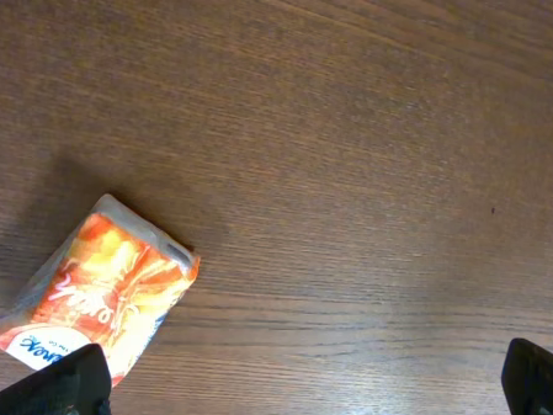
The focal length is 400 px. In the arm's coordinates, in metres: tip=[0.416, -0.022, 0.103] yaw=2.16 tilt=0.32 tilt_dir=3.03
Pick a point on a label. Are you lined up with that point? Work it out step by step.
Label: pixel (41, 345)
Spot straight below the gripper: (260, 243)
Error right in the image ≈ -0.093 m
Error up in the image ≈ -0.032 m
Image right, in the arm's axes = (cos(yaw), sin(yaw)) = (cos(2.16), sin(2.16)) = (-0.556, 0.831)
Image up, in the arm's axes = (-sin(yaw), cos(yaw)) = (-0.831, -0.556)
Move = error right × image right + error up × image up = -0.093 × (-0.556, 0.831) + (-0.032) × (-0.831, -0.556) = (0.078, -0.059) m
Goal = tip + move = (0.416, -0.022) + (0.078, -0.059) = (0.494, -0.081) m
Length of the move = √(0.078² + (-0.059)²) = 0.098 m
Lined up (within 0.02 m)? 0.098 ≥ 0.02, so no
